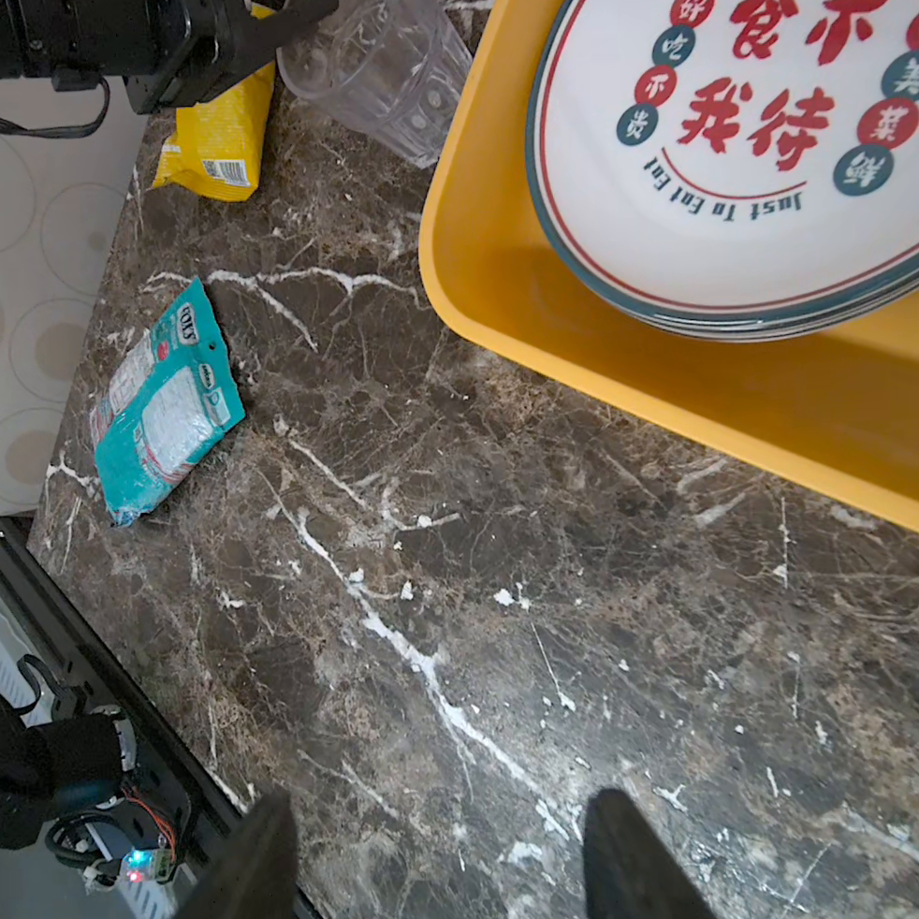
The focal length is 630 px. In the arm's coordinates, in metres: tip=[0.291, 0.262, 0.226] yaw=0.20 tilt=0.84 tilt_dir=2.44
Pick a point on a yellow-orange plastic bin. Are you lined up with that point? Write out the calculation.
Yellow-orange plastic bin: pixel (850, 408)
Going straight down, the gripper lands at: (719, 661)
Error right in the picture ~ 0.055 m
Error up in the picture ~ 0.095 m
Picture right, in the arm's axes = (cos(yaw), sin(yaw)) = (cos(0.20), sin(0.20)) = (0.980, 0.199)
Picture up, in the arm's axes = (-sin(yaw), cos(yaw)) = (-0.199, 0.980)
Move = error right * picture right + error up * picture up = 0.055 * (0.980, 0.199) + 0.095 * (-0.199, 0.980) = (0.035, 0.104) m
Goal = tip + move = (0.291, 0.262) + (0.035, 0.104) = (0.326, 0.366) m
Length of the move = sqrt(0.035**2 + 0.104**2) = 0.110 m
Lined up (within 0.02 m)? 0.110 >= 0.02, so no
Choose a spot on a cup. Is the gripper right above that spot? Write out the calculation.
Cup: pixel (382, 65)
Going straight down, the gripper lands at: (719, 661)
Error right in the picture ~ -0.118 m
Error up in the picture ~ 0.261 m
Picture right, in the arm's axes = (cos(yaw), sin(yaw)) = (cos(0.20), sin(0.20)) = (0.980, 0.199)
Picture up, in the arm's axes = (-sin(yaw), cos(yaw)) = (-0.199, 0.980)
Move = error right * picture right + error up * picture up = -0.118 * (0.980, 0.199) + 0.261 * (-0.199, 0.980) = (-0.168, 0.232) m
Goal = tip + move = (0.291, 0.262) + (-0.168, 0.232) = (0.123, 0.494) m
Length of the move = sqrt((-0.168)**2 + 0.232**2) = 0.286 m
Lined up (within 0.02 m)? 0.286 >= 0.02, so no
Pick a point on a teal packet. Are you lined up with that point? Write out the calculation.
Teal packet: pixel (164, 412)
Going straight down, the gripper lands at: (719, 661)
Error right in the picture ~ -0.371 m
Error up in the picture ~ 0.147 m
Picture right, in the arm's axes = (cos(yaw), sin(yaw)) = (cos(0.20), sin(0.20)) = (0.980, 0.199)
Picture up, in the arm's axes = (-sin(yaw), cos(yaw)) = (-0.199, 0.980)
Move = error right * picture right + error up * picture up = -0.371 * (0.980, 0.199) + 0.147 * (-0.199, 0.980) = (-0.393, 0.070) m
Goal = tip + move = (0.291, 0.262) + (-0.393, 0.070) = (-0.102, 0.332) m
Length of the move = sqrt((-0.393)**2 + 0.070**2) = 0.399 m
Lined up (within 0.02 m)? 0.399 >= 0.02, so no
